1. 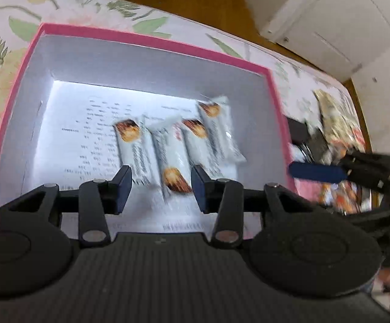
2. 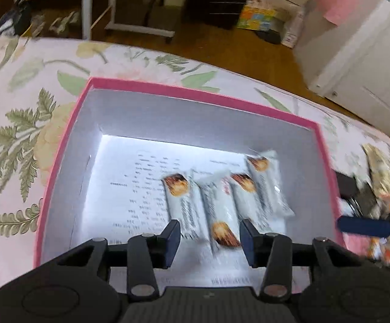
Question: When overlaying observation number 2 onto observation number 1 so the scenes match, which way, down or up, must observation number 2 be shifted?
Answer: up

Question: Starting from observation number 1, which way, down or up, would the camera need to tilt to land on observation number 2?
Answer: up

